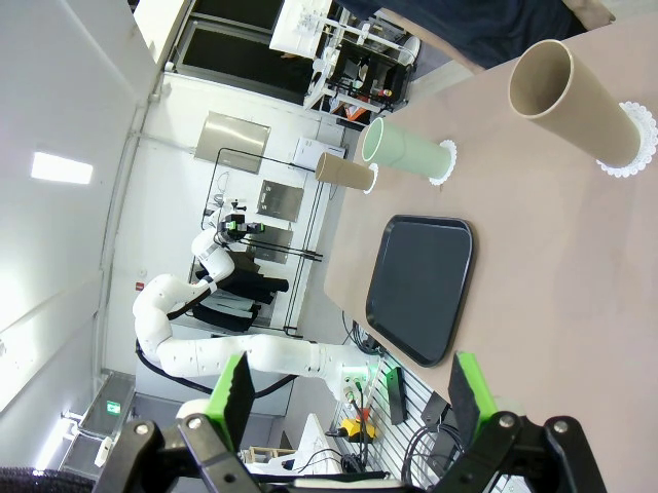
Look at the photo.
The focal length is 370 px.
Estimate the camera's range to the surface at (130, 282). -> Approx. 427.4 centimetres.
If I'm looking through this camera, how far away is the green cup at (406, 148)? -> Approx. 65.1 centimetres.
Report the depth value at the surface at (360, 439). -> Approx. 99.2 centimetres.
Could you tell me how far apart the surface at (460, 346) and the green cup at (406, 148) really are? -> Approx. 36.4 centimetres.
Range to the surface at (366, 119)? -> Approx. 370.9 centimetres.
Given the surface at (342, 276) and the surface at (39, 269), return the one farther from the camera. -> The surface at (39, 269).
